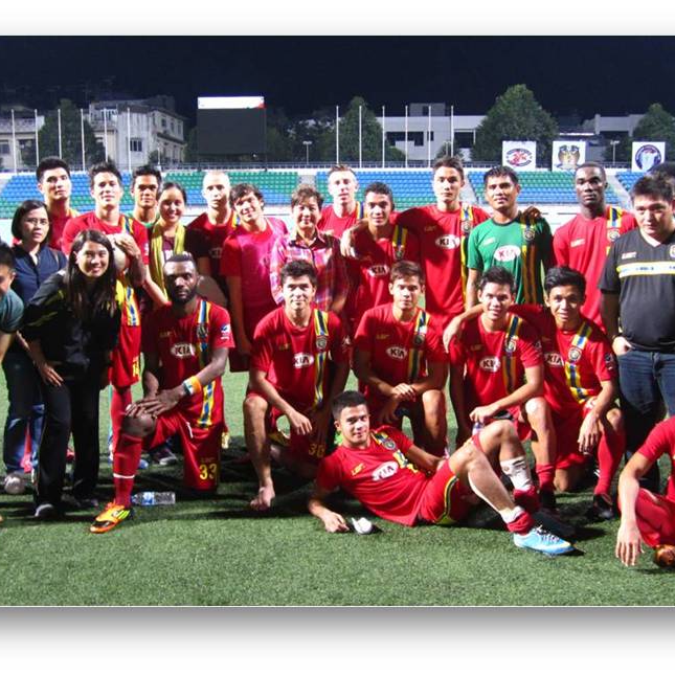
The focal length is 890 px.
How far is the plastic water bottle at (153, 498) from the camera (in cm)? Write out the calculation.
Endpoints: (131, 498), (175, 498)
True span ≈ 18.6 cm
Span in the image = 175 - 131 = 44 px
Distance from the camera = focal length * true span / span in the image = 890 * 18.6 / 44 = 376.2 cm
